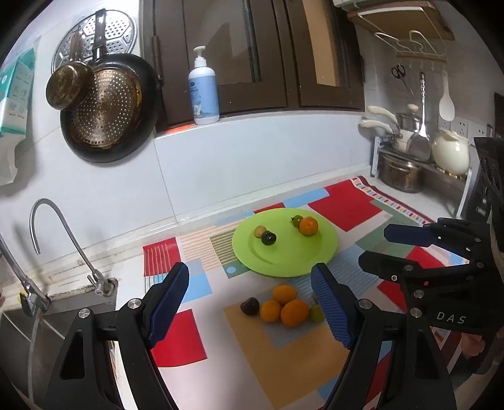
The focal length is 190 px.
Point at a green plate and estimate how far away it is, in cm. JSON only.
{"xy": [294, 252], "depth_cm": 36.9}
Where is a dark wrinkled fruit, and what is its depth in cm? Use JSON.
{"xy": [249, 306], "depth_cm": 26.1}
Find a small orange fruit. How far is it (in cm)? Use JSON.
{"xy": [270, 309], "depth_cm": 24.7}
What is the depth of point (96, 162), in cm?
29.5
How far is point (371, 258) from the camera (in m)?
0.128
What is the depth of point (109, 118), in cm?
24.6
